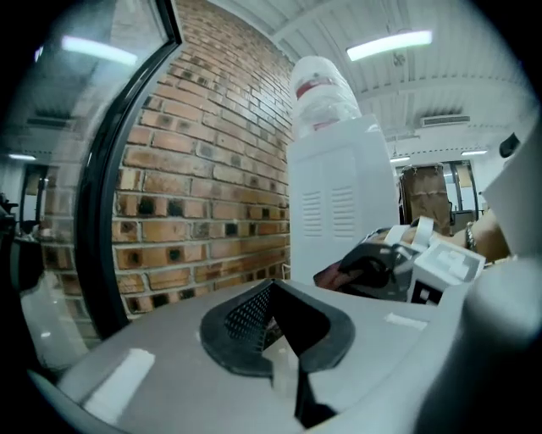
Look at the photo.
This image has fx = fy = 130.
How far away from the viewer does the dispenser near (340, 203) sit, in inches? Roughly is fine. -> About 11 in.
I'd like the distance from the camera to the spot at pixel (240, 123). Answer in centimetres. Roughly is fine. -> That's 44 cm.
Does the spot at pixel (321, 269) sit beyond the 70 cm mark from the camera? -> No.
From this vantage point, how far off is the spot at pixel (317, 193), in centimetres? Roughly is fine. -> Looks like 32 cm.
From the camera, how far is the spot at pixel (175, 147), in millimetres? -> I'd estimate 279 mm.
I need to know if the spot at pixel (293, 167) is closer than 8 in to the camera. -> No.
